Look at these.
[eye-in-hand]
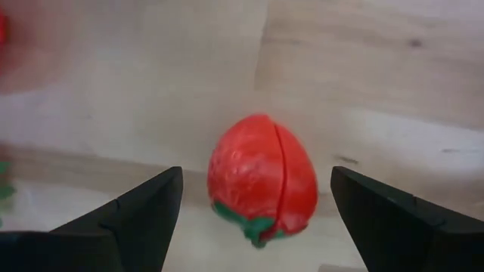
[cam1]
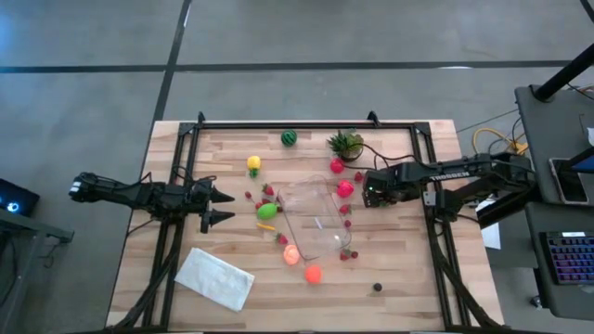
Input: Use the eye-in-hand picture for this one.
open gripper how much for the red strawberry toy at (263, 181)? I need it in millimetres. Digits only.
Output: 46
